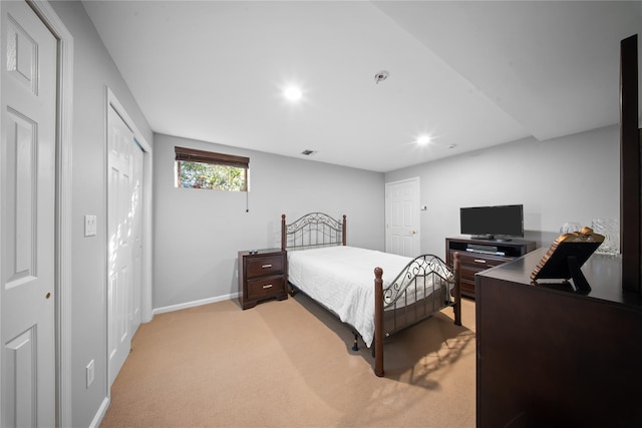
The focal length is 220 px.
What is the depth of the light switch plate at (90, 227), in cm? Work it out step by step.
Opposite edges: (90, 215), (90, 236)
Actual size: about 12.4 cm
Size in pixels = 236 - 215 = 21 px
Depth = focal length * actual size / size in pixels = 220 * 12.4 / 21 = 129.9 cm
